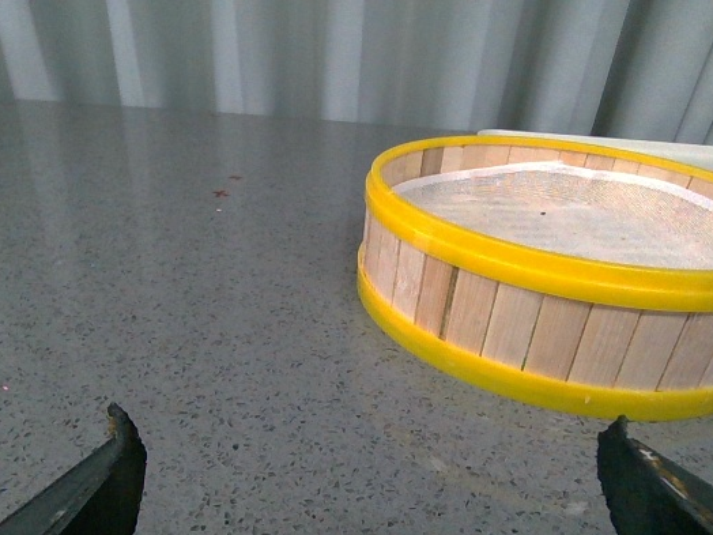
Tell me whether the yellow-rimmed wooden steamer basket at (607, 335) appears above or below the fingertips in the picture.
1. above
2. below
1.
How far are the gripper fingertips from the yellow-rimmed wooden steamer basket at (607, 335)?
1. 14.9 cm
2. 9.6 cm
1.
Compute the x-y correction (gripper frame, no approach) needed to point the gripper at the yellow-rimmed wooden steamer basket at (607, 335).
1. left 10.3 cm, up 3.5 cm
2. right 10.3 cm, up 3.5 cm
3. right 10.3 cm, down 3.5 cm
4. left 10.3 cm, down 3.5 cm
3.
